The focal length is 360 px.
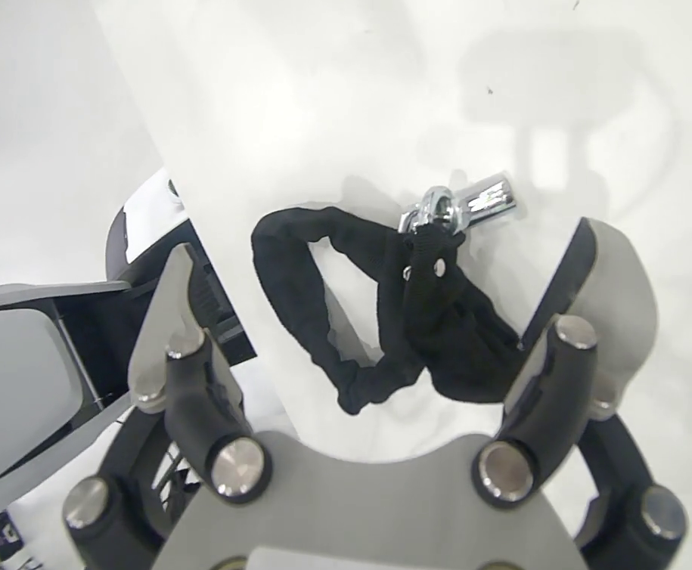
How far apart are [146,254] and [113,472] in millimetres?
841

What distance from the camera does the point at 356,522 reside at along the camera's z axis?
0.059 m

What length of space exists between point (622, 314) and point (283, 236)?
15.8 centimetres

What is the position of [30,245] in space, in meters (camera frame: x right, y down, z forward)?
(-1.846, -0.219, 2.131)

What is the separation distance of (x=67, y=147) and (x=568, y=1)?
217.5 cm

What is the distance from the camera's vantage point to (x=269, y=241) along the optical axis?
8.01 inches

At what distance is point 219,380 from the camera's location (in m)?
0.086

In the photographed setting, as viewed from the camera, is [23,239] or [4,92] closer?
[4,92]

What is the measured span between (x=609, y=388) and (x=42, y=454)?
0.572 m

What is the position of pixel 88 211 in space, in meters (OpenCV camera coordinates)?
(-1.236, -0.348, 1.744)

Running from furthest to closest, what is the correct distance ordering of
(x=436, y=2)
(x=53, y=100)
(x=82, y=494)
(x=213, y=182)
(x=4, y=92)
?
1. (x=4, y=92)
2. (x=53, y=100)
3. (x=213, y=182)
4. (x=436, y=2)
5. (x=82, y=494)

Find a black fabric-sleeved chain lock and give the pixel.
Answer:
(432, 295)

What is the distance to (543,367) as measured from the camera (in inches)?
3.02

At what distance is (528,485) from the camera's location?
59 millimetres

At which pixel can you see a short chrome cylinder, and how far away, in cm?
(488, 196), 15.9 cm

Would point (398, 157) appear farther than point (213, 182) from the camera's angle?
No

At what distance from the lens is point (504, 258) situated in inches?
6.56

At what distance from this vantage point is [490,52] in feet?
0.451

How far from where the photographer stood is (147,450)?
84mm
